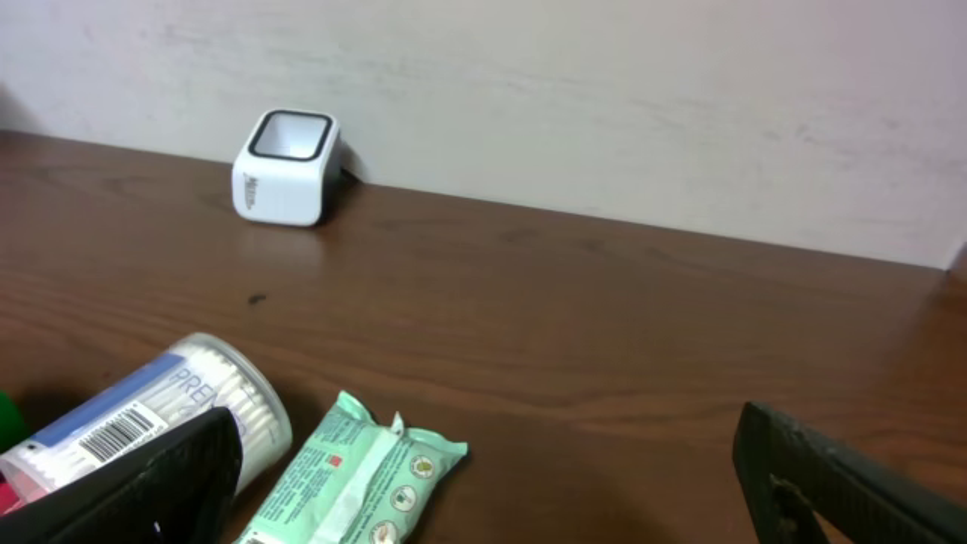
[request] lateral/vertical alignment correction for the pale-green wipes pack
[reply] Left: 56 mm, down: 119 mm.
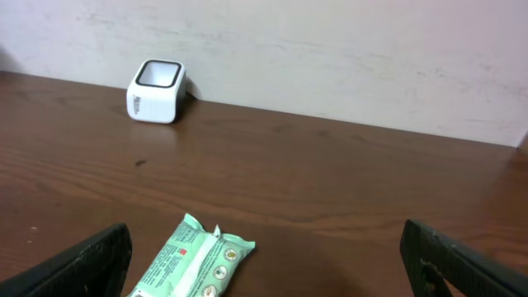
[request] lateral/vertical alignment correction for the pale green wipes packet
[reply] Left: 56 mm, down: 116 mm.
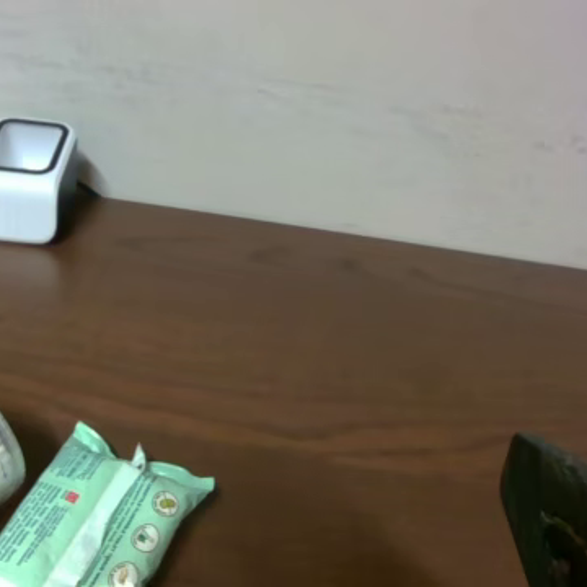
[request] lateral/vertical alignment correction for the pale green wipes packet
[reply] Left: 55 mm, down: 116 mm.
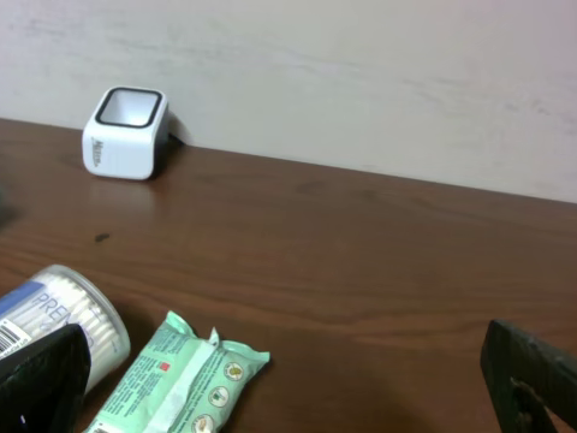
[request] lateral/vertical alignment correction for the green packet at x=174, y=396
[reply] Left: 62 mm, down: 121 mm.
